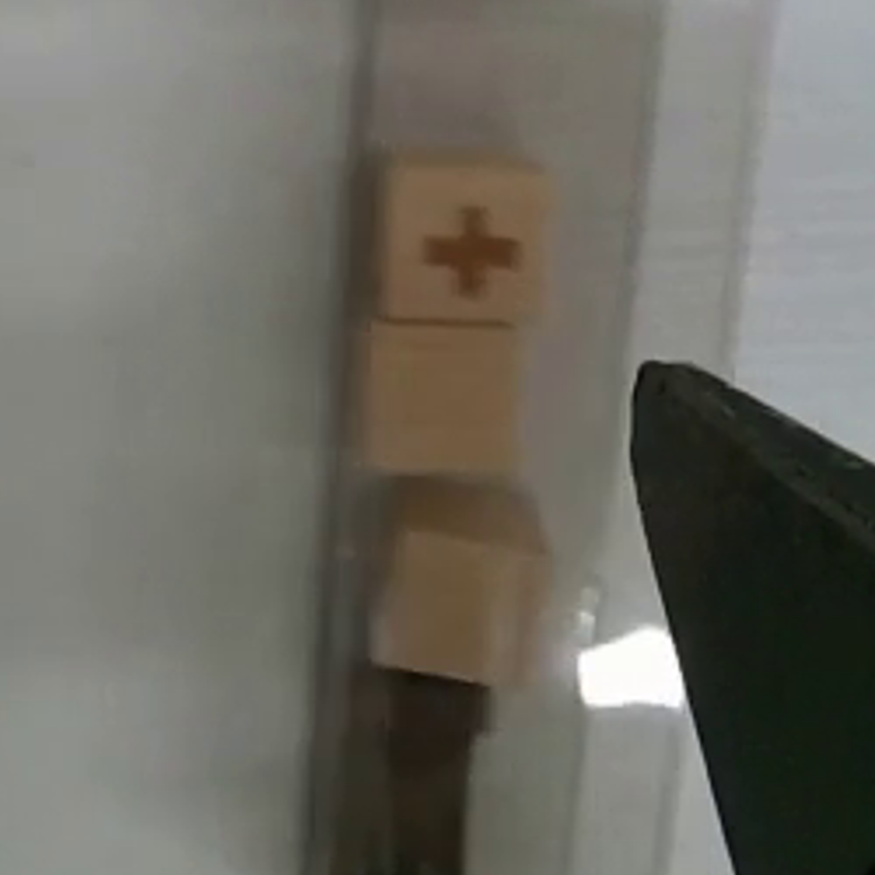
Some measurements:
1. Can I get the width of the tan cube at pixel x=456, y=215?
3.1cm
